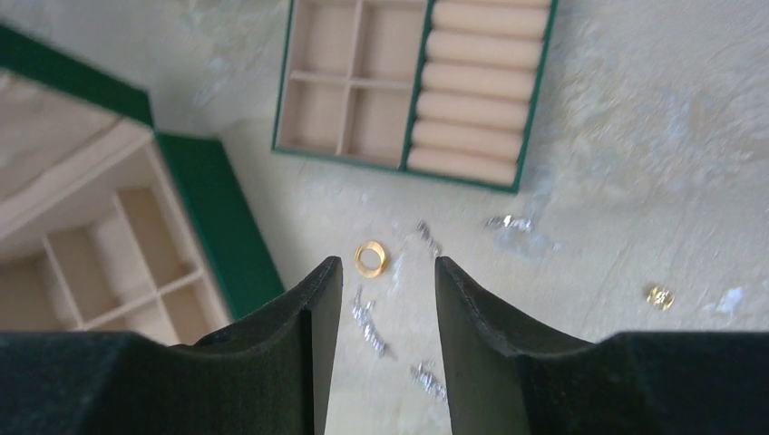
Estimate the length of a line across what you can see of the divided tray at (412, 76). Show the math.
Actual span ≈ 15.2 cm
Opposite edges: (285, 53), (536, 96)
Span in the image = √((536 − 285)² + (96 − 53)²) = 255 px
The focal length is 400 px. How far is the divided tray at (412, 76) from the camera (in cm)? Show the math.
Depth = focal length × actual span ÷ span in the image = 400 × 15.2 ÷ 255 = 23.8 cm
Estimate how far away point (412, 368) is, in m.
0.266
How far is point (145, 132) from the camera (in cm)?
23.3
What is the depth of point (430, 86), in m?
0.225
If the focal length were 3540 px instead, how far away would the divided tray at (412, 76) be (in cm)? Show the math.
Depth = focal length × actual span ÷ span in the image = 3540 × 15.2 ÷ 255 = 211.0 cm
